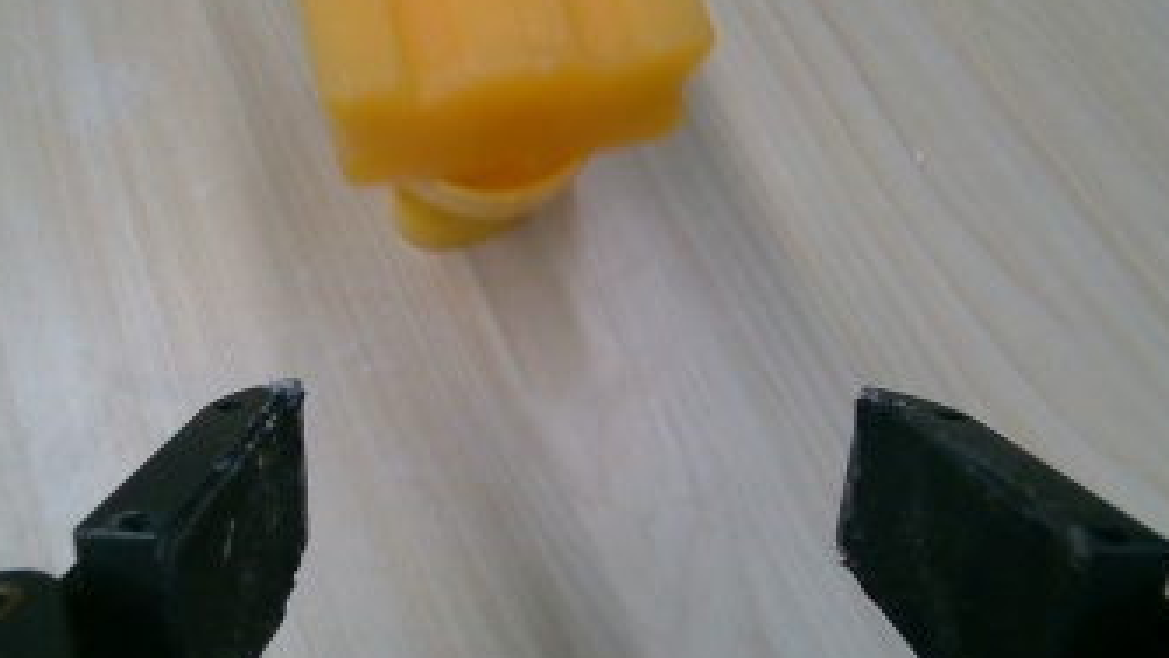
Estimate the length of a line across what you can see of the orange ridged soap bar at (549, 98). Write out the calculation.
True size ≈ 6.7 cm
Endpoints: (323, 98), (680, 98)
Size in pixels = 680 - 323 = 357 px
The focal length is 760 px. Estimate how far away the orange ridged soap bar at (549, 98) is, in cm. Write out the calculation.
Depth = focal length · true size / size in pixels = 760 · 6.7 / 357 = 14.3 cm
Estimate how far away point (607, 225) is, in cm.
21.9
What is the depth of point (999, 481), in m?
0.07
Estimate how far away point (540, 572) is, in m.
0.19
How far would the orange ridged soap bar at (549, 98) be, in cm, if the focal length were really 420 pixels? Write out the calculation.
Depth = focal length · true size / size in pixels = 420 · 6.7 / 357 = 7.9 cm
